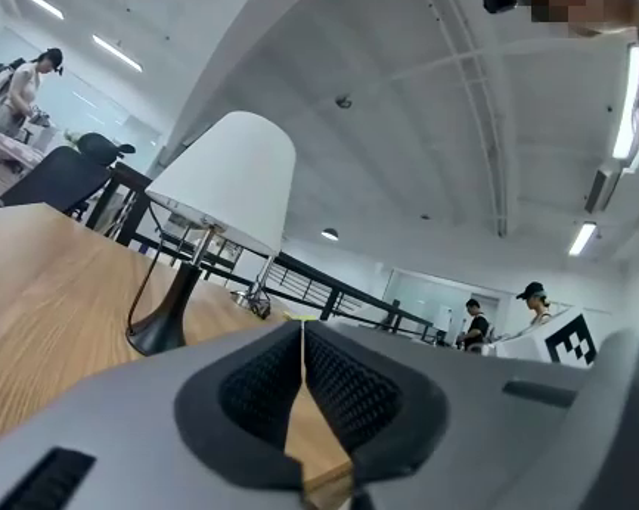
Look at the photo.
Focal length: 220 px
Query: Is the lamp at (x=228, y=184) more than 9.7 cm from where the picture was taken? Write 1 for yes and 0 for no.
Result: 1
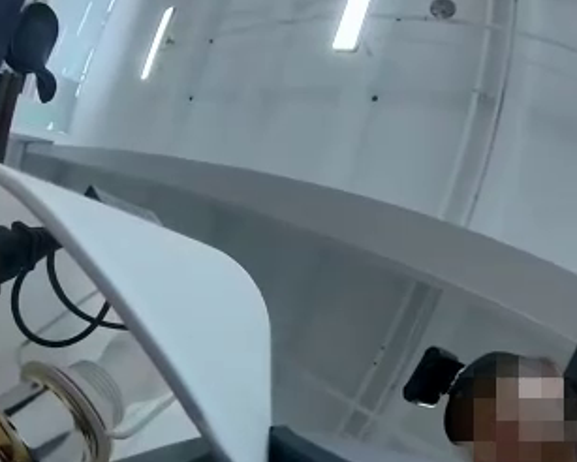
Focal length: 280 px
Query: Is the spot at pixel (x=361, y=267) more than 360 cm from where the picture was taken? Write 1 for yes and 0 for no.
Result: 0
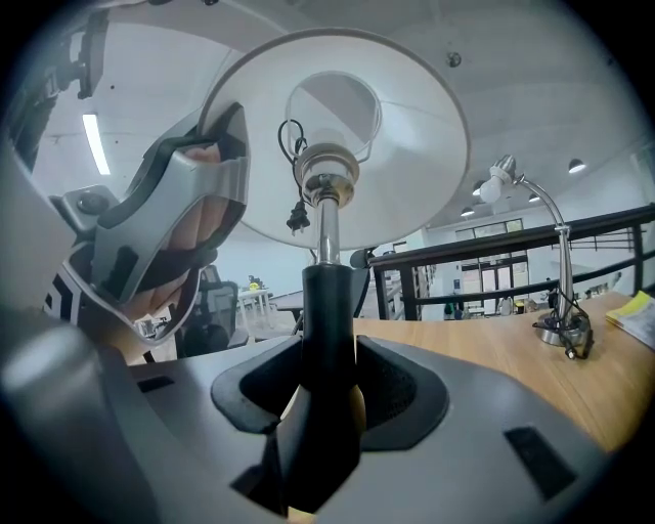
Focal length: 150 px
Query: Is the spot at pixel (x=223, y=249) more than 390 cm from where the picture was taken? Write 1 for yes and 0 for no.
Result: 1
